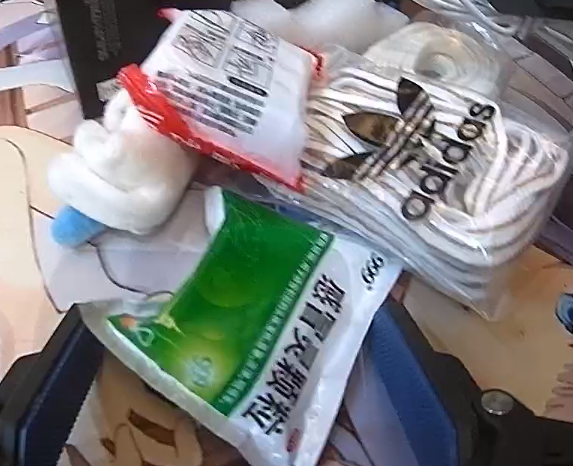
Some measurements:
Query: What distance is pixel [487, 432] from the camera at?
Result: 7.3 centimetres
Query: Of pixel [555, 374] and pixel [429, 416], which sits deeper in the scene?
Result: pixel [555, 374]
Query: Point to a red-edged white packet, then give the depth in centimetres.
Result: [235, 88], 12.2 centimetres
